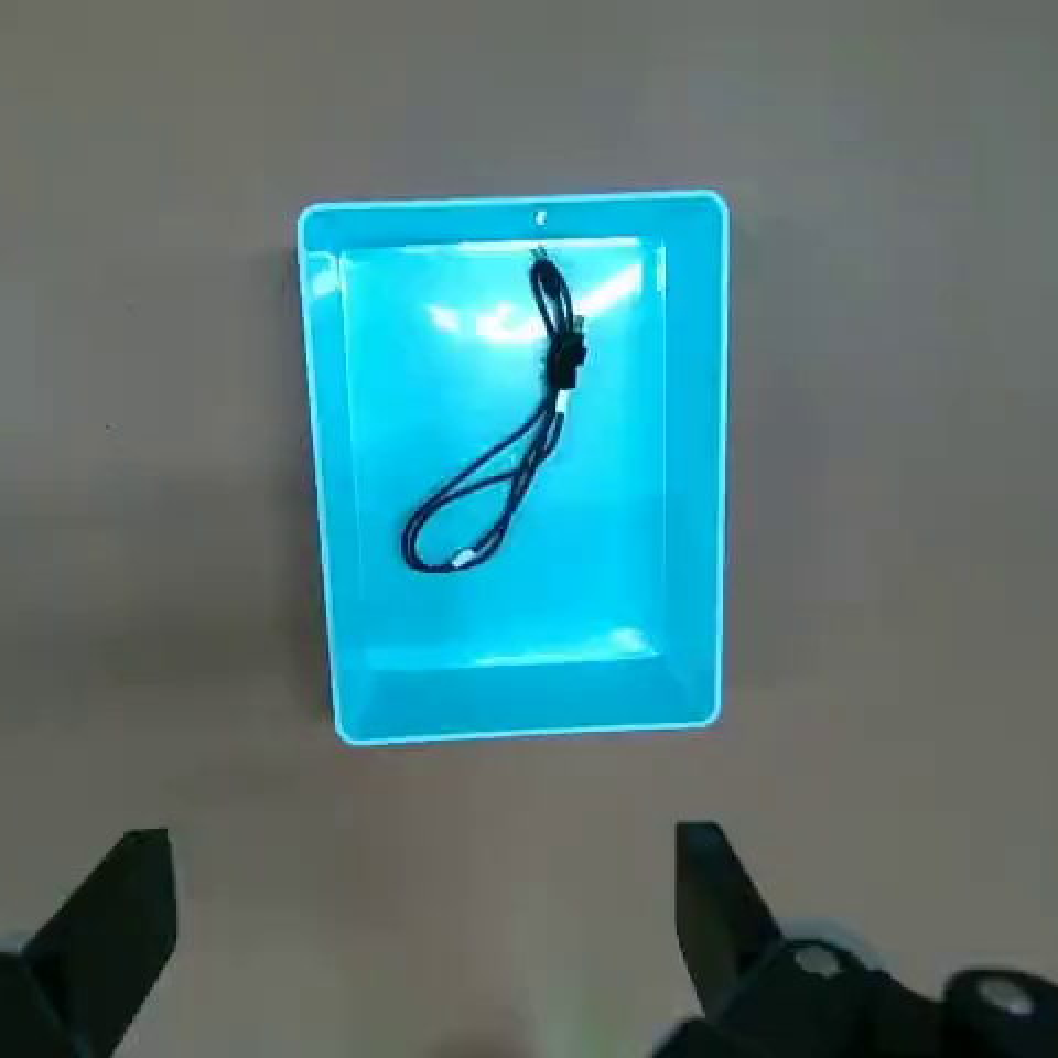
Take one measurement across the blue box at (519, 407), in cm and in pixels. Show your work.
Actual size ≈ 32.2 cm
Edge pixels: (512, 199), (530, 732)
Apparent size = √((530 - 512)² + (732 - 199)²) = 533 px
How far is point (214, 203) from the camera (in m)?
0.560
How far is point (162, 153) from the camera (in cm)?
55.2
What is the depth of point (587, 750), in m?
0.643
